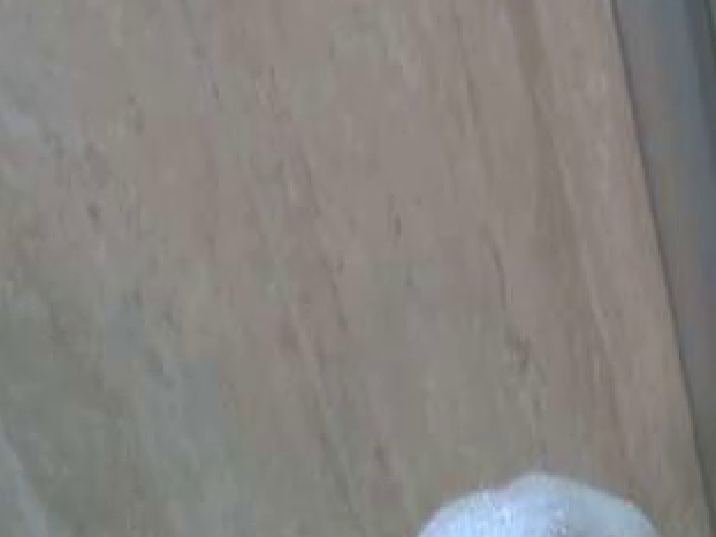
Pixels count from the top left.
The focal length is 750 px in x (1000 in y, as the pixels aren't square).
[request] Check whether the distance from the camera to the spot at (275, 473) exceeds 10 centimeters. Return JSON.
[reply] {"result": true}
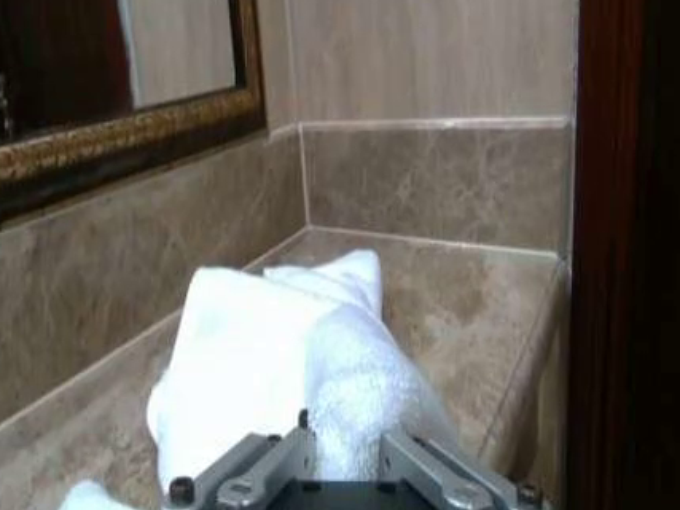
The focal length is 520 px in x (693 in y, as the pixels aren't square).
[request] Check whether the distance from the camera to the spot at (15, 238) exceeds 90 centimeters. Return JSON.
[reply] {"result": false}
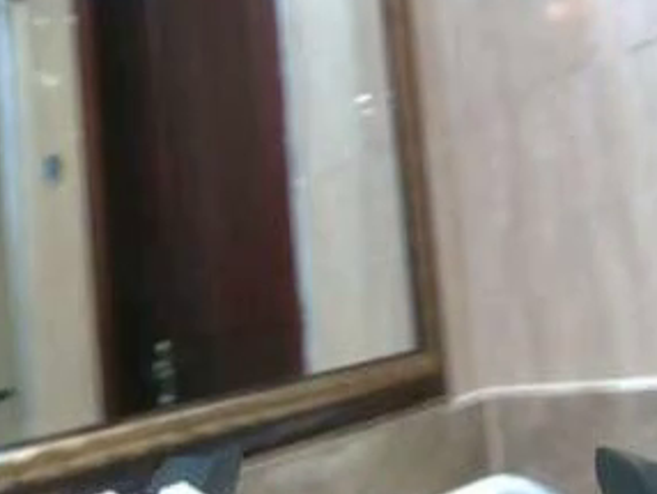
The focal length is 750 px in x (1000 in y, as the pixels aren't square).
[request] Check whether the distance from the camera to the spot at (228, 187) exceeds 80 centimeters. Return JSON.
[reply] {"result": true}
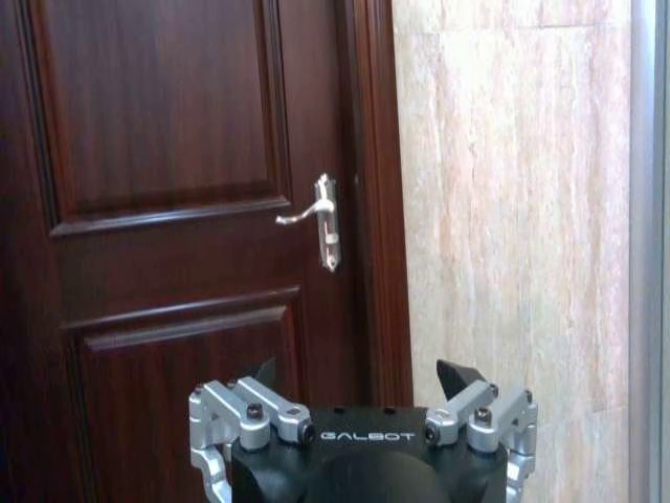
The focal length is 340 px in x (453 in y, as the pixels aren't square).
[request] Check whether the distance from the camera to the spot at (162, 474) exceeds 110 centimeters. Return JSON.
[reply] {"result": false}
